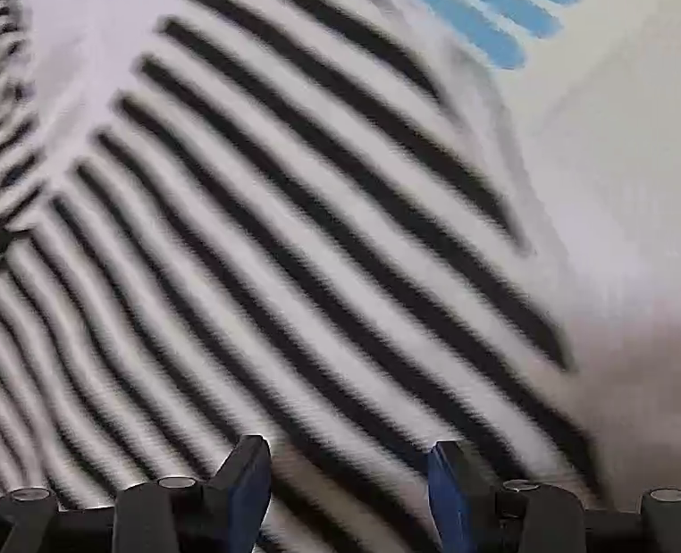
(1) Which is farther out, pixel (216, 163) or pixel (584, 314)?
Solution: pixel (216, 163)
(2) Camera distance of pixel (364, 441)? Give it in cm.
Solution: 17.3
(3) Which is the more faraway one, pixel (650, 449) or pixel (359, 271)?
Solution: pixel (359, 271)
